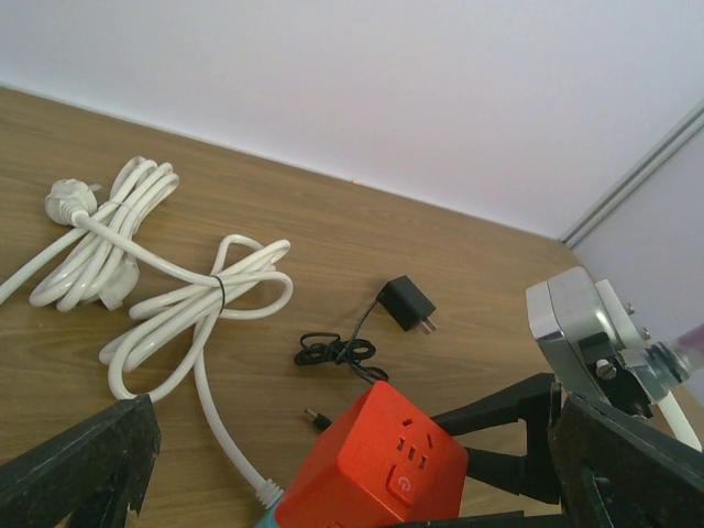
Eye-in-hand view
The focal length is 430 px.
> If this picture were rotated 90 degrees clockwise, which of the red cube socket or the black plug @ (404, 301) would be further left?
the red cube socket
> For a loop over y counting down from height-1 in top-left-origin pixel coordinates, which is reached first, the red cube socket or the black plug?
the red cube socket
